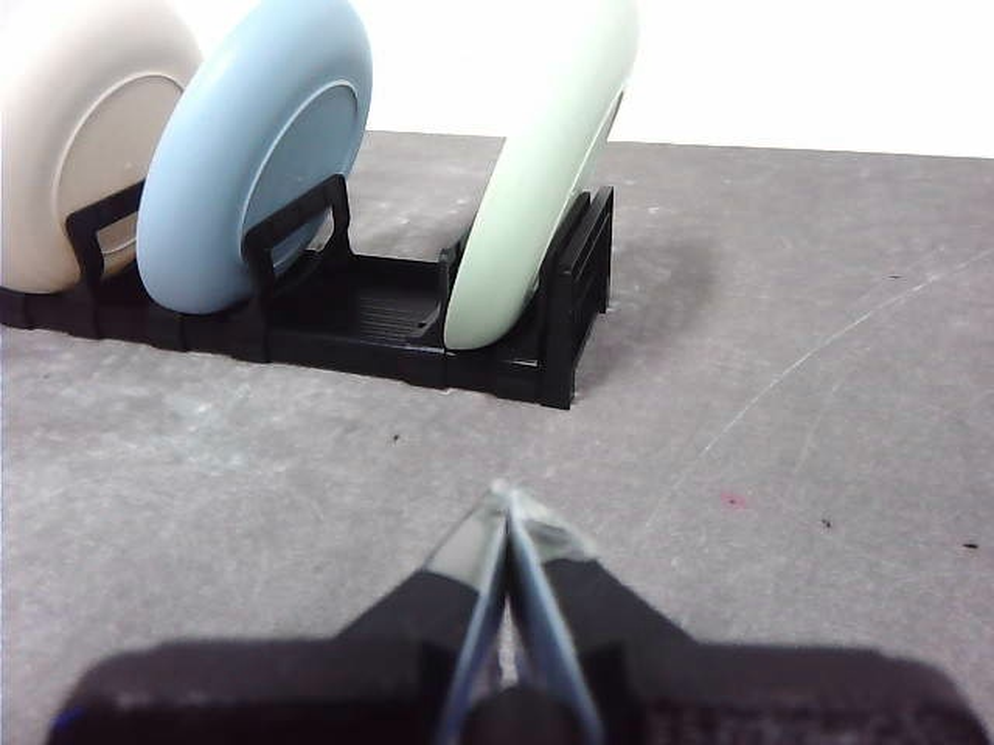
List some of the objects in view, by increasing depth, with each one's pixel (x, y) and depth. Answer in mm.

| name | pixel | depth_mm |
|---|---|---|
| light green plate | [541, 169] | 275 |
| blue plate | [281, 107] | 332 |
| beige plate | [90, 89] | 372 |
| black plastic dish rack | [339, 308] | 451 |

